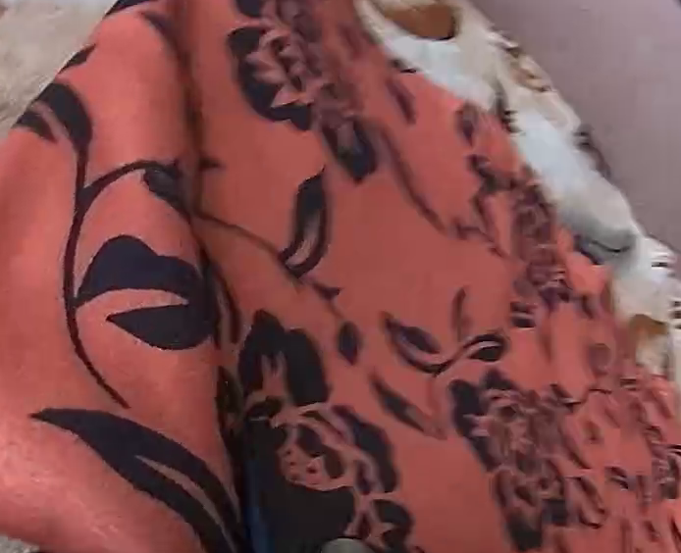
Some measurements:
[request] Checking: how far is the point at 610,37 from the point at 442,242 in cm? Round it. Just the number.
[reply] 49
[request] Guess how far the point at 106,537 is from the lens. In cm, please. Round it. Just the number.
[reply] 7
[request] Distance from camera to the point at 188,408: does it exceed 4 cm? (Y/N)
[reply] Y
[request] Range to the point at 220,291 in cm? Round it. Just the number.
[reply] 13
